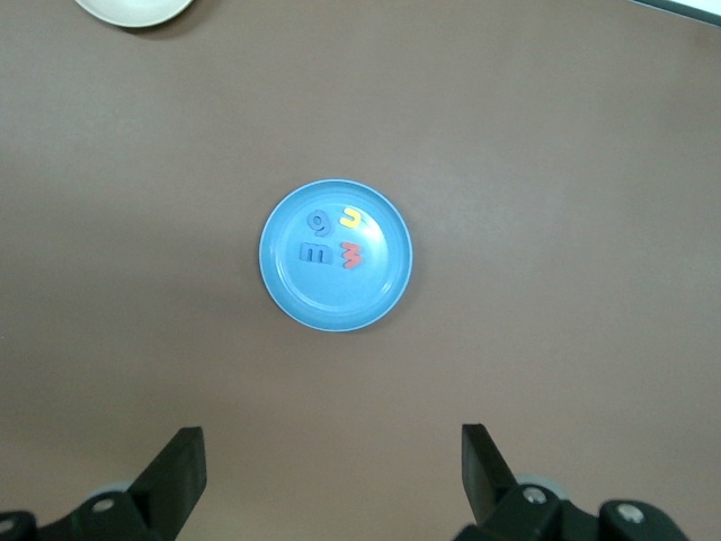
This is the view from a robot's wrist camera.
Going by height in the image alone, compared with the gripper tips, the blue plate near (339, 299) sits higher.
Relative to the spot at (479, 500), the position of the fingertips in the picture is higher.
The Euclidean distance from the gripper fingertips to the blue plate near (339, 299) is 17 inches.
